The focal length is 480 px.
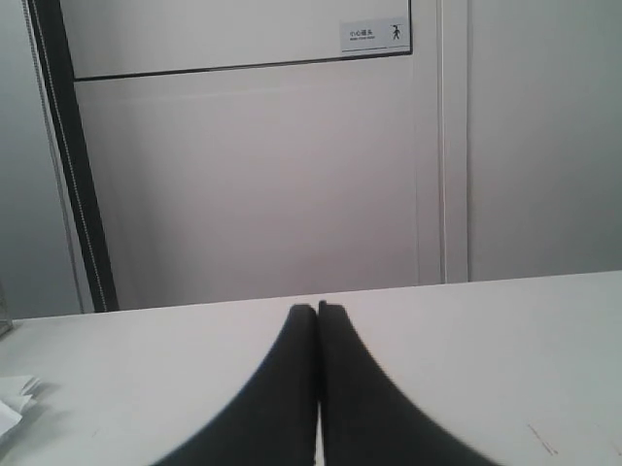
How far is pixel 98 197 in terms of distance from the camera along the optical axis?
3.354 ft

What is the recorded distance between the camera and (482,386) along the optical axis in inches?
19.32

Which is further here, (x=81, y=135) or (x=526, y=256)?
(x=526, y=256)

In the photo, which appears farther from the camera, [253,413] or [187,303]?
[187,303]

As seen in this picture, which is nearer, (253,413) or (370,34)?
(253,413)

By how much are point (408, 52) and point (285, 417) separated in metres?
0.997

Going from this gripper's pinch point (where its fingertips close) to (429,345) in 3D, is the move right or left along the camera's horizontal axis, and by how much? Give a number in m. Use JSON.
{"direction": "right", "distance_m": 0.142}

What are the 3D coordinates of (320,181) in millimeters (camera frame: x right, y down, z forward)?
(23, -64, 1027)

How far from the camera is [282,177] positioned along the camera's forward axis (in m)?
1.024

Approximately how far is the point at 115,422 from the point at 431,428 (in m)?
0.500

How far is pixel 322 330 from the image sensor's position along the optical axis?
9.9 centimetres

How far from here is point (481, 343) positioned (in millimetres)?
573

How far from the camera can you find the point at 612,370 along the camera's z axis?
19.65 inches

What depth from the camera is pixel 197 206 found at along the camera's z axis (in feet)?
3.385

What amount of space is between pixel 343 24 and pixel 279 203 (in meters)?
0.389

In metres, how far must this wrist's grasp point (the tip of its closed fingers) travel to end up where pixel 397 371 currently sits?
0.445

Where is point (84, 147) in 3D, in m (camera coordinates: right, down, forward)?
(-0.455, -0.129, 0.974)

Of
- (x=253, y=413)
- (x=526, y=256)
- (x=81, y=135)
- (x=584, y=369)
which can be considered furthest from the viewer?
(x=526, y=256)

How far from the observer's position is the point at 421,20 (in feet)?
3.154

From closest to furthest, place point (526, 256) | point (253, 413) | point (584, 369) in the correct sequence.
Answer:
point (253, 413) → point (584, 369) → point (526, 256)

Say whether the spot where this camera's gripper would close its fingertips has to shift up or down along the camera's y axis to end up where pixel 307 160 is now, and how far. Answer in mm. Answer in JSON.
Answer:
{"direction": "up", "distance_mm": 139}

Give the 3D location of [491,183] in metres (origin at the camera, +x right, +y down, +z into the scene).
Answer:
(0.390, -0.060, 1.033)

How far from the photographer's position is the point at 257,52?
97.7 cm

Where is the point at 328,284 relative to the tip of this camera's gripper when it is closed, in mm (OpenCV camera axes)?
(40, 134, 948)

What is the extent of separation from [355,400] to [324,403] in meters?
0.015

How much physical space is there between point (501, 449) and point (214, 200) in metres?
0.759

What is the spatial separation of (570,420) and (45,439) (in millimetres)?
488
